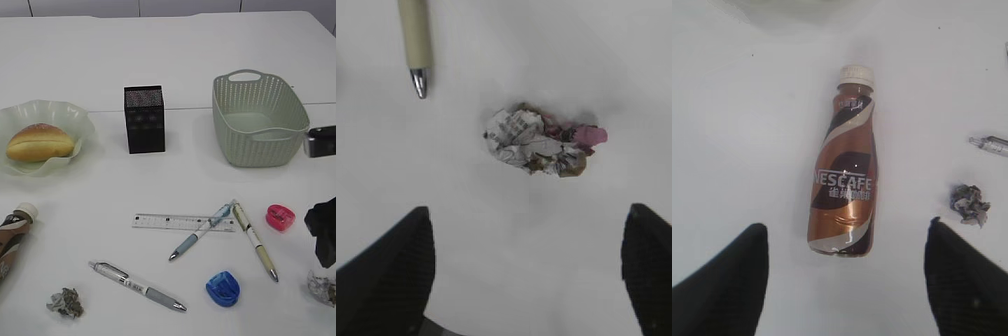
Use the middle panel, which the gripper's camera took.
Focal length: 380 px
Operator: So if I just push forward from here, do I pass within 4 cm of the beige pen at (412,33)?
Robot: no
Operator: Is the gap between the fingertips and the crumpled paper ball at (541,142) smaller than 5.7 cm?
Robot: no
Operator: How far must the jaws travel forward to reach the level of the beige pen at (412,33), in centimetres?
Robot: approximately 9.3 cm
